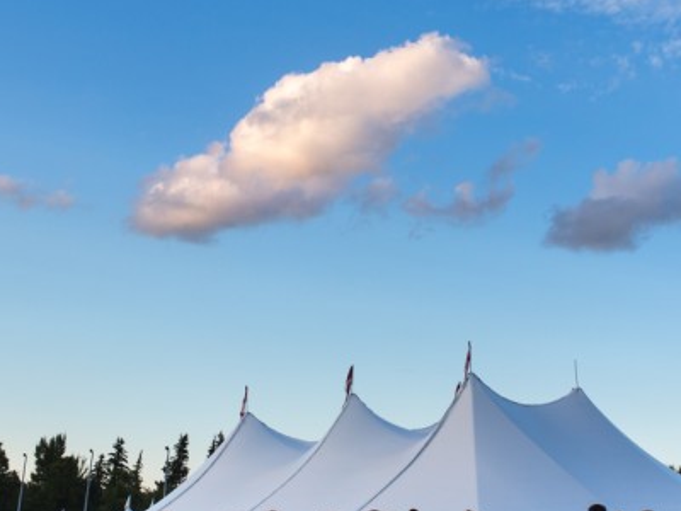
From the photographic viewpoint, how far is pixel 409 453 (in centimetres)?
2914

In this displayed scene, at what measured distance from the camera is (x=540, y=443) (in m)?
27.5

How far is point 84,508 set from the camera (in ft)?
262

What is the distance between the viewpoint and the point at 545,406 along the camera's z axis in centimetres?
2999

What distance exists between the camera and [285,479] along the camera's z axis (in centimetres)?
3061

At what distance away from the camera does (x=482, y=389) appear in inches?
1128

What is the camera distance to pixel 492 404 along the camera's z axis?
28.2 metres

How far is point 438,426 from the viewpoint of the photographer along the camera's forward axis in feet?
91.6

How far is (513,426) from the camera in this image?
27575 millimetres
